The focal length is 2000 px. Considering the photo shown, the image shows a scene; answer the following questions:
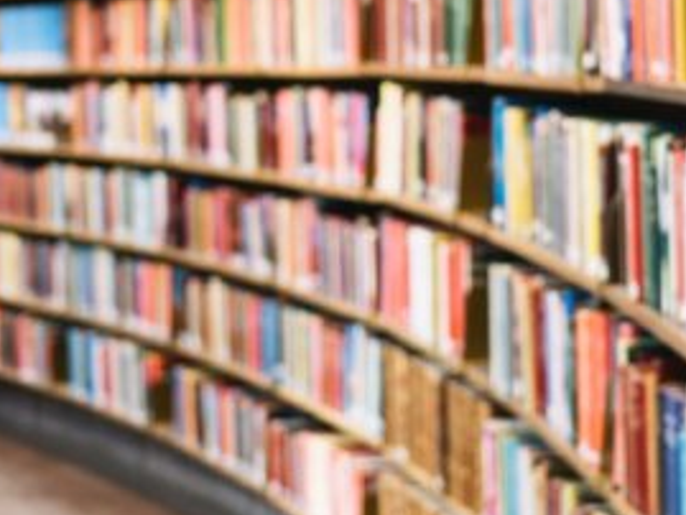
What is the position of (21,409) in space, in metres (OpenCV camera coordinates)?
(-1.37, 0.65, 8.62)

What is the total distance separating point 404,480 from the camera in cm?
501

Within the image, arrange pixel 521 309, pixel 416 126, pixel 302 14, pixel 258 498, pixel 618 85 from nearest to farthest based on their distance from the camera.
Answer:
pixel 618 85
pixel 521 309
pixel 416 126
pixel 302 14
pixel 258 498

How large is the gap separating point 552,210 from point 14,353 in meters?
4.70

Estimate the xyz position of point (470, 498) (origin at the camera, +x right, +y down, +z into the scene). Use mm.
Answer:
(280, 527, 4379)

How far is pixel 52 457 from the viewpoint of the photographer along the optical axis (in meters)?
7.97

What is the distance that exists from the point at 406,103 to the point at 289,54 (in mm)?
1061

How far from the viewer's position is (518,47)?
3.86 meters

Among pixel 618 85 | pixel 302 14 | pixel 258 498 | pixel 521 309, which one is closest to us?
pixel 618 85

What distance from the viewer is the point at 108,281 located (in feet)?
23.9

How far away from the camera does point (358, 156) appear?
5213 millimetres

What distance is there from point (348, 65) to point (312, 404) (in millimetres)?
1004

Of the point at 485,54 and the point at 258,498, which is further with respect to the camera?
the point at 258,498

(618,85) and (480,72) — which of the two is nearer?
(618,85)

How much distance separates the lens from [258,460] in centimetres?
609

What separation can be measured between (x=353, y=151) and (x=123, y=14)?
2.10m

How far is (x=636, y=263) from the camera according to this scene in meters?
3.03

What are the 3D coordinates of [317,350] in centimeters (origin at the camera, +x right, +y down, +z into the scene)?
(-7, 26, 558)

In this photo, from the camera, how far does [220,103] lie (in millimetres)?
6316

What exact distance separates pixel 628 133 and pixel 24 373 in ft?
17.0

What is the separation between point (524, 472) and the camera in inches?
154

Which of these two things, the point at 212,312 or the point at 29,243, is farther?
the point at 29,243

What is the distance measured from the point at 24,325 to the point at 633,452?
16.8 ft
